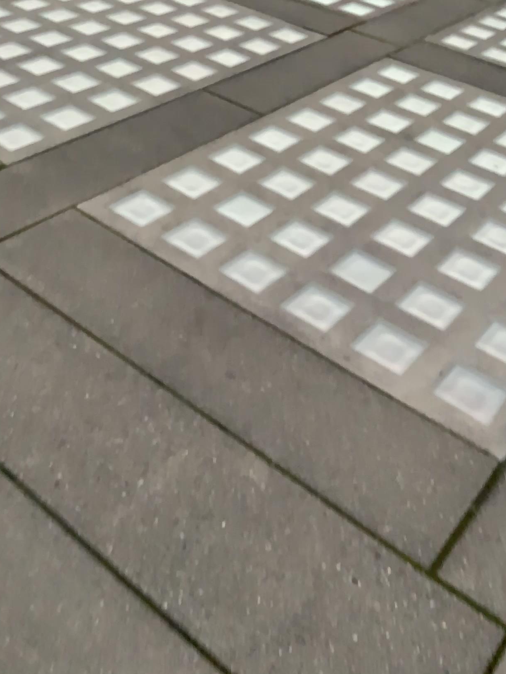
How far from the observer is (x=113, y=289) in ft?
7.00

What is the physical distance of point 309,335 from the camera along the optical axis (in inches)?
79.5

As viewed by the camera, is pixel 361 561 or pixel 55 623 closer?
pixel 55 623

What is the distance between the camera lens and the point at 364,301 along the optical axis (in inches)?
85.8

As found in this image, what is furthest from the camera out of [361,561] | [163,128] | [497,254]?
[163,128]

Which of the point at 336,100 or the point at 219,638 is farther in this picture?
the point at 336,100

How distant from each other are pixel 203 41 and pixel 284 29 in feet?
1.88

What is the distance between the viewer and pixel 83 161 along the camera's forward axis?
2701 mm

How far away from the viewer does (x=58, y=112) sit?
3.03 metres

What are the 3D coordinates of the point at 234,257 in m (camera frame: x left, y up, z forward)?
(0.06, 0.28, 2.31)

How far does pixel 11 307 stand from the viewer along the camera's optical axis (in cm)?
203

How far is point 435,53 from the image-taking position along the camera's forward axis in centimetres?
393

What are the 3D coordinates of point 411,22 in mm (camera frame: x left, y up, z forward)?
(-1046, 2076, 4313)

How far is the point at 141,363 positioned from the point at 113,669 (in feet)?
2.71

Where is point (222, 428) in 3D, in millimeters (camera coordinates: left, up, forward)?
(80, -239, 1759)

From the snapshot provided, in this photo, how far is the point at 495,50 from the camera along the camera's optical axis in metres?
4.02

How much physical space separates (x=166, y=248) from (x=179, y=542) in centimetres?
112

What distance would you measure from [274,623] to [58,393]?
830 mm

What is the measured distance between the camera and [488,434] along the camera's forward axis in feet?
5.88

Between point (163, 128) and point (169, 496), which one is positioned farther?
point (163, 128)

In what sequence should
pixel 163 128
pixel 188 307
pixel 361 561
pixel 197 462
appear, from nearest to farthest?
1. pixel 361 561
2. pixel 197 462
3. pixel 188 307
4. pixel 163 128

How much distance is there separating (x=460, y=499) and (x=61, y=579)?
947mm

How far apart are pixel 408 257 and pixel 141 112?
4.91 feet
